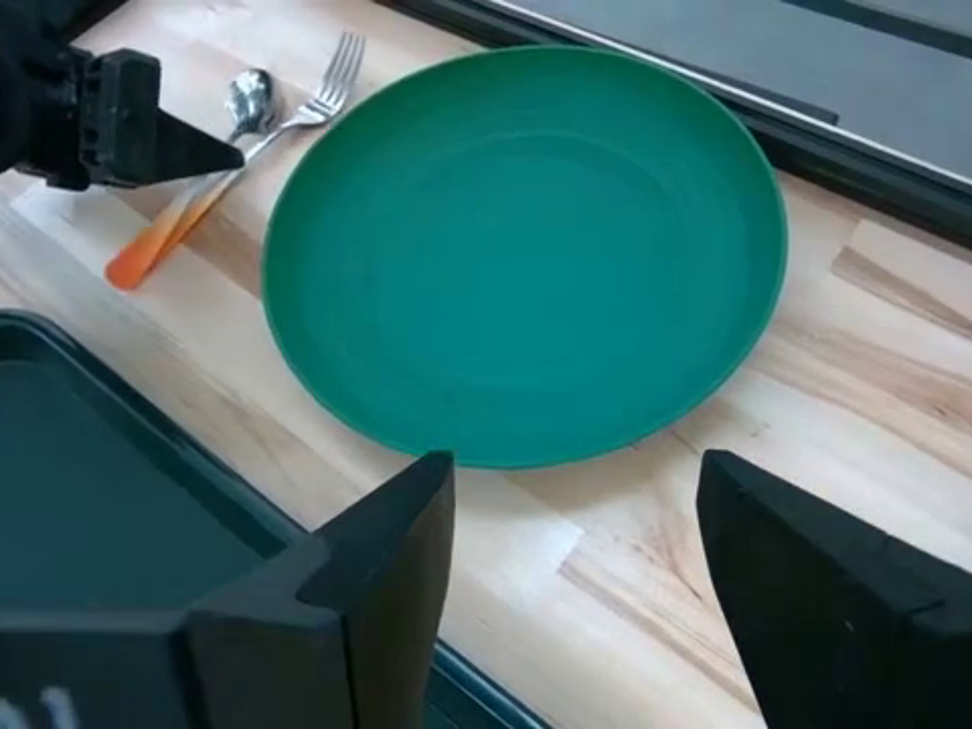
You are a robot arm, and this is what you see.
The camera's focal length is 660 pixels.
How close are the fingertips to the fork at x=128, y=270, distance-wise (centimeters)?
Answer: approximately 38.2 centimeters
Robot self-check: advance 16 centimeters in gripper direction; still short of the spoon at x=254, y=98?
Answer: yes
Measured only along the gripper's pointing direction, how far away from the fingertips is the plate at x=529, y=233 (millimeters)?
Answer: approximately 269 millimeters
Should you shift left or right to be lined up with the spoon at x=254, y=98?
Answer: left
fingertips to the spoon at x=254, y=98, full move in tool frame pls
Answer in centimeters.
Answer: left 19.1 centimeters, up 7.4 centimeters, forward 38.8 centimeters
